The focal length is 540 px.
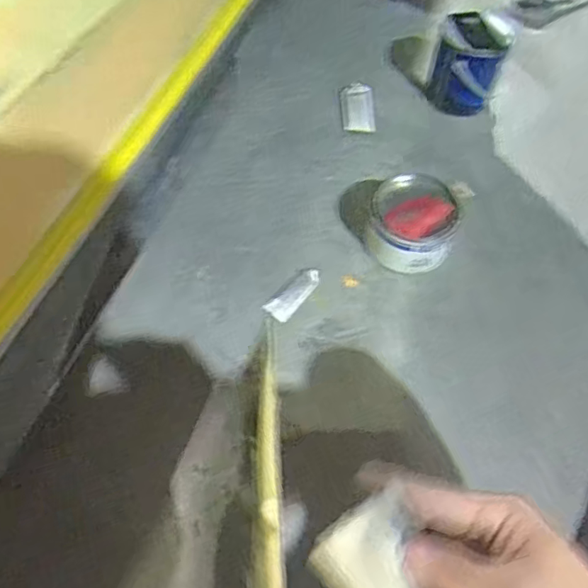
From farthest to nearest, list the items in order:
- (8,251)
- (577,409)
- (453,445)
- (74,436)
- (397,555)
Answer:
(453,445) > (577,409) > (74,436) > (8,251) > (397,555)

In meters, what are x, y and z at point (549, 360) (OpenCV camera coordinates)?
(0.403, 0.106, 0.847)

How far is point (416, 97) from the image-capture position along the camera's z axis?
1175mm

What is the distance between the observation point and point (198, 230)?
1.018 metres

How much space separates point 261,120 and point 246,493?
745mm

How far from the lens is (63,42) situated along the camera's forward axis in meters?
0.297

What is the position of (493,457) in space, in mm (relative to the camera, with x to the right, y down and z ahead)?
(322, 264, 868)

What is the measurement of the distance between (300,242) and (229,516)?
471mm

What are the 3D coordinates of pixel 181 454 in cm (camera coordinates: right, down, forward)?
(-16.1, 23.0, 77.0)

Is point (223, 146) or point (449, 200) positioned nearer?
point (449, 200)

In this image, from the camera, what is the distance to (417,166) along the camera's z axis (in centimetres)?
100.7

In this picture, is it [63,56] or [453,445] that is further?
[453,445]

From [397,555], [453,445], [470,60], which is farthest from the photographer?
[470,60]

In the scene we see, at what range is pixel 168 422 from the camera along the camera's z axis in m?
0.784

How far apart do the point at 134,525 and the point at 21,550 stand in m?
0.137

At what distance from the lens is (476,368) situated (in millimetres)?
904

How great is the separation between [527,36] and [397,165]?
0.754 m

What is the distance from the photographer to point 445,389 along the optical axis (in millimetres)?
918

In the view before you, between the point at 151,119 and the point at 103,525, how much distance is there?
1.797 feet

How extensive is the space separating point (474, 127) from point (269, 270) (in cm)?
49.3

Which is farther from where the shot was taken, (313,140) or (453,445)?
(313,140)

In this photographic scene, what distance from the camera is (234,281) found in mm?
957

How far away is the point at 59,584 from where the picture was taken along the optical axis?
673mm
